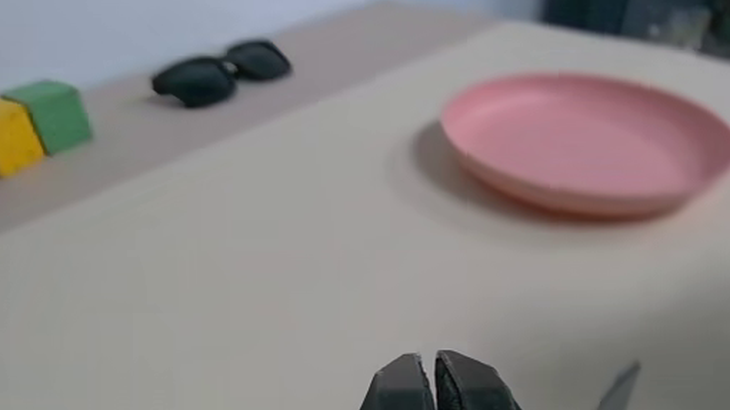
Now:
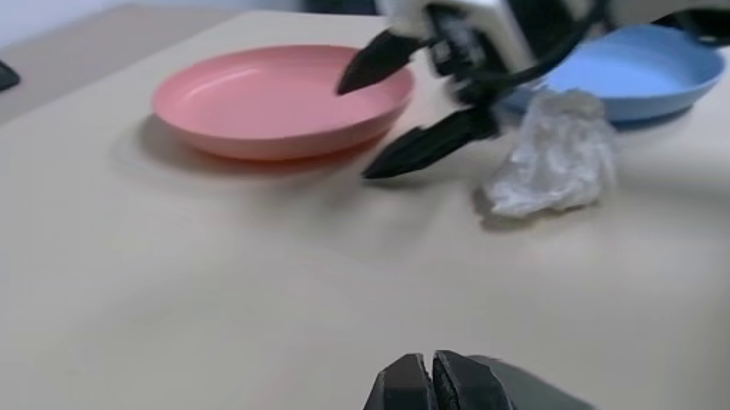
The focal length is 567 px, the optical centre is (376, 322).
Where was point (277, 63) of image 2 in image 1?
[563, 92]
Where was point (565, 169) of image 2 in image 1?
out of view
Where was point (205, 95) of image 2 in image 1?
[486, 117]
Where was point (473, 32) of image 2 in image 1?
out of view
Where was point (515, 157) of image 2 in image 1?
out of view
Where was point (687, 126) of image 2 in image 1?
out of view
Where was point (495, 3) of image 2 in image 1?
out of view
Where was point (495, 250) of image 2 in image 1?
out of view
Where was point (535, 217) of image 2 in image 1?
out of view
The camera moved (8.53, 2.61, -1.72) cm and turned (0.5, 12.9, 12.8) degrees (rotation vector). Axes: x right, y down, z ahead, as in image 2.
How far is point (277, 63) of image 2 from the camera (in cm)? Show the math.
Same point in image 1: (563, 92)
Lens distortion: small
Without the rotation = (563, 92) rotated by (-0.5, -12.9, -12.8) degrees = (378, 86)
Disparity in x = 378 - 277 = 101 px
Pixels from centre = 378 - 376 = 2 px
Depth = (focal length * move right - pixels from centre * move ahead) / disparity = (567 * 8.53 - 2 * (-1.72)) / 101 = (4836.51 - (-3.44)) / 101 = 4839.95 / 101 = 47.9 cm
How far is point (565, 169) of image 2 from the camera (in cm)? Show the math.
Same point in image 1: out of view, so can't triangulate
Depth ≈ 29.3 cm
